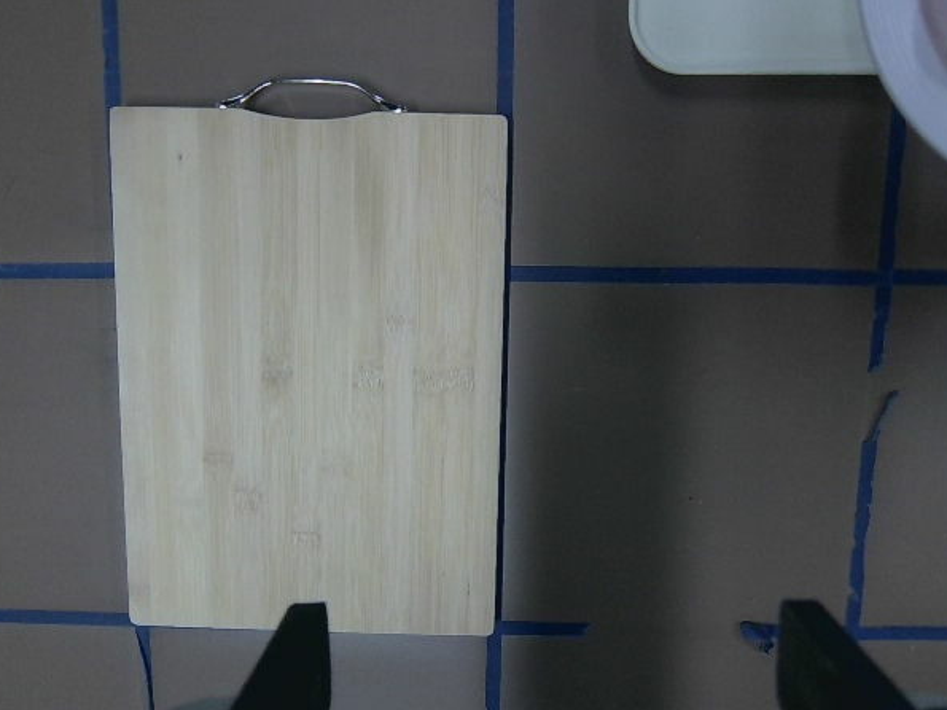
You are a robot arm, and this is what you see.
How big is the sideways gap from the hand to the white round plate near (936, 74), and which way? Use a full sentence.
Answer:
Taken left-right from the claw, the white round plate near (936, 74) is located 7.4 inches right.
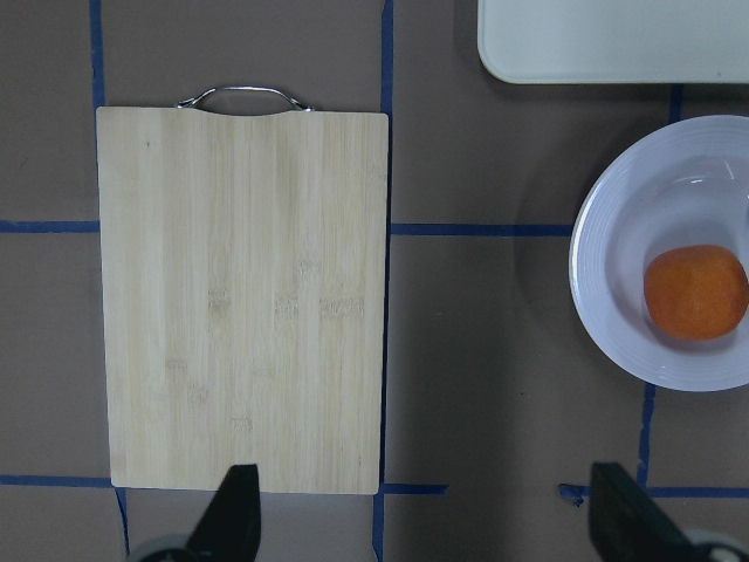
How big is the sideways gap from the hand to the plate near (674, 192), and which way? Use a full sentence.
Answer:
Taken left-right from the claw, the plate near (674, 192) is located 9.2 inches right.
